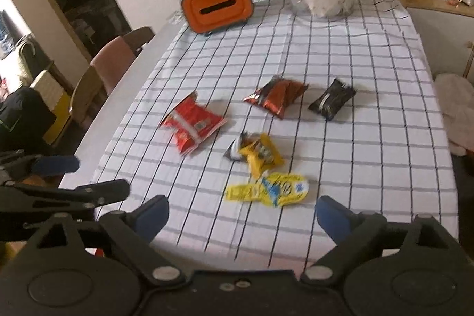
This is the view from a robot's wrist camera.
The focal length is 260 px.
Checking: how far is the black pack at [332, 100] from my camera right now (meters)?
0.410 m

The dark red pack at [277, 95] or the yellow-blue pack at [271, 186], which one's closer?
The yellow-blue pack

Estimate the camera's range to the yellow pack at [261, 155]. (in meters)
0.379 m

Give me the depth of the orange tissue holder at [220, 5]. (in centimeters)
62.0 cm

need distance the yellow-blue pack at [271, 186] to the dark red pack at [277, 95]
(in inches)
6.0 in

